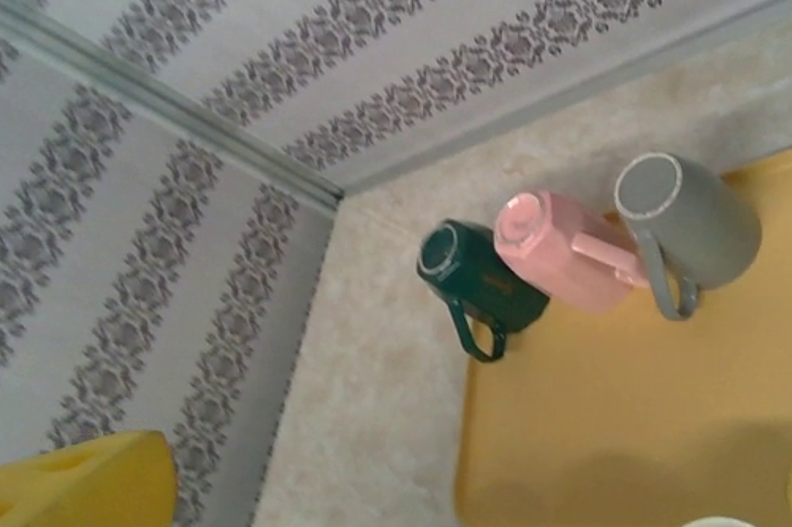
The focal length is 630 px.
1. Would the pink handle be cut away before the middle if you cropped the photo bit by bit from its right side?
yes
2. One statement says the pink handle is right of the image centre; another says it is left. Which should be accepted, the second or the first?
the first
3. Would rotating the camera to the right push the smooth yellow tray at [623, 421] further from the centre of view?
no
